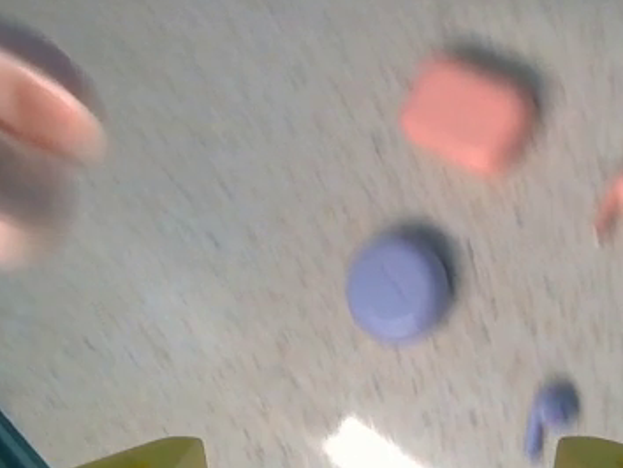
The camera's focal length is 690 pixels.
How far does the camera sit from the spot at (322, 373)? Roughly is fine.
approx. 346 millimetres
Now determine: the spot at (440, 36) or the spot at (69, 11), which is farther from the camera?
the spot at (69, 11)
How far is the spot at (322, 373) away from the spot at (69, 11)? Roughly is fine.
approx. 327 millimetres
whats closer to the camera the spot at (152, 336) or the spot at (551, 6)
the spot at (551, 6)
